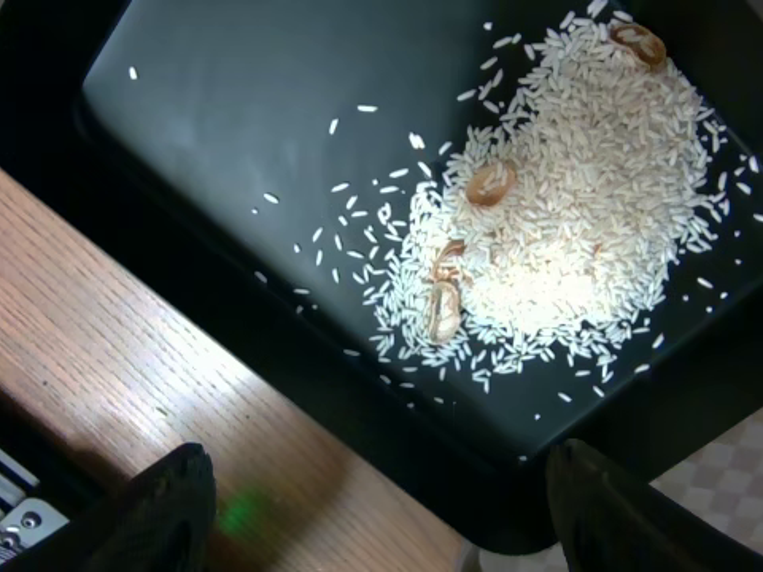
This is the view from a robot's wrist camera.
How should I move, left or right, to get my gripper in line with the black tray at (x=151, y=156)?
(1) left (2) right
1
How far ahead, along the approach direction, is the black tray at (x=151, y=156) from the gripper fingers?
(1) 136 millimeters (2) 71 millimeters (3) 261 millimeters (4) 37 millimeters
1
What's the end-effector-frame vertical offset between the gripper's line and the black tray at (x=151, y=156)?
(1) 29 millimeters down (2) 29 millimeters up
2
